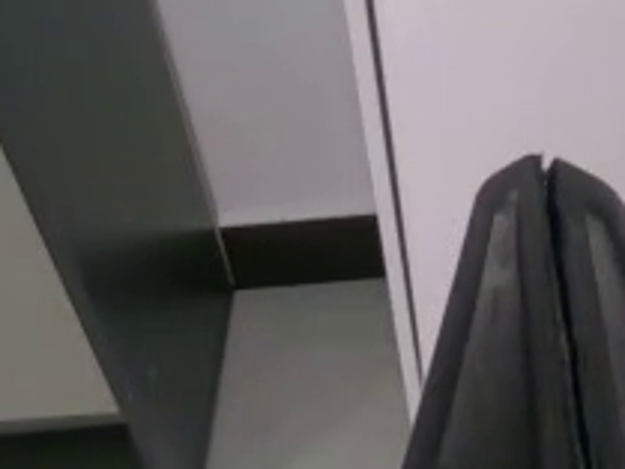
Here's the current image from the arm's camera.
- the spot at (28,422) depth (from camera): 66.5 centimetres.
- farther of the spot at (375,16) and the spot at (70,1): The spot at (70,1).
- the spot at (145,410) depth estimate: 66.8 centimetres.
- the spot at (37,115) z-depth: 55.2 centimetres.
- measured depth of the spot at (189,129): 84.0 centimetres.
